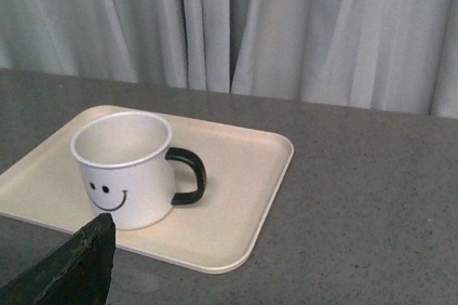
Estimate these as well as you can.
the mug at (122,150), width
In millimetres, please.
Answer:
96 millimetres
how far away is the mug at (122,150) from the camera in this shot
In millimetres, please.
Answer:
454 millimetres
